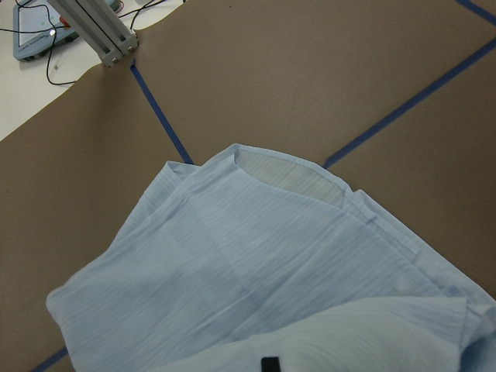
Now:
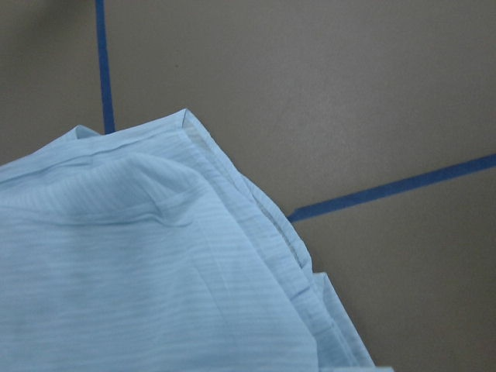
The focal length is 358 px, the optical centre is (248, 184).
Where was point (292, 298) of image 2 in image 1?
[344, 209]
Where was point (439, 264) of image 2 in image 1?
[426, 158]
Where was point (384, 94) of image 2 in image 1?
[355, 66]
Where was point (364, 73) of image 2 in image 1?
[337, 57]
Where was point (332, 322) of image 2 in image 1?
[373, 214]
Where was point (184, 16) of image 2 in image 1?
[199, 64]
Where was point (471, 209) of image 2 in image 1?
[435, 118]
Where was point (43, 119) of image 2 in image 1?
[136, 167]
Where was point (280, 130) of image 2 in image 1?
[297, 115]
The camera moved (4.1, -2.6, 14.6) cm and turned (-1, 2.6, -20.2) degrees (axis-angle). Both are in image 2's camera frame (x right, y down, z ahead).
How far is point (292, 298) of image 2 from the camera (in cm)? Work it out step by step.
In image 1: (344, 209)
Lens distortion: small
With the camera's turn undone = (344, 209) rotated by (1, -2.6, 20.2) degrees = (314, 231)
Parallax in y = 231 - 298 = -67 px
Pixels from centre = 231 - 184 = 47 px
Depth = (focal length × move down - pixels from centre × move ahead) / parallax = (358 × (-2.6) - 47 × 14.6) / (-67) = (-930.8 - 686.2) / (-67) = -1617 / (-67) = 24.1 cm
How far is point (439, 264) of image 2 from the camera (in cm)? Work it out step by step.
In image 1: (426, 158)
Lens distortion: small
With the camera's turn undone = (426, 158) rotated by (1, -2.6, 20.2) degrees = (406, 211)
Parallax in y = 211 - 264 = -53 px
Pixels from centre = 211 - 184 = 27 px
Depth = (focal length × move down - pixels from centre × move ahead) / parallax = (358 × (-2.6) - 27 × 14.6) / (-53) = (-930.8 - 394.2) / (-53) = -1325 / (-53) = 25.0 cm
